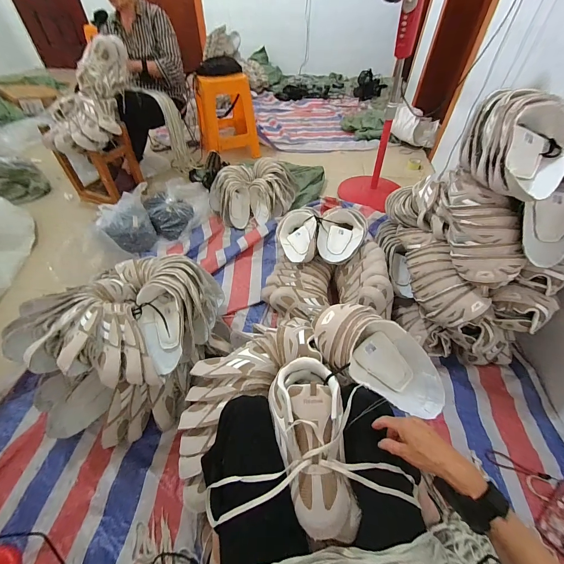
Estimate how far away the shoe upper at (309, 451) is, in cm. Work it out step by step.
Opposite edges: (298, 358), (328, 542)
Physical size ≈ 31.7 cm
Size in the image = √((328 - 298)² + (542 - 358)²) = 186 px
Focal length ≈ 270 px
Depth = focal length × physical size / size in the image = 270 × 31.7 / 186 = 46.0 cm
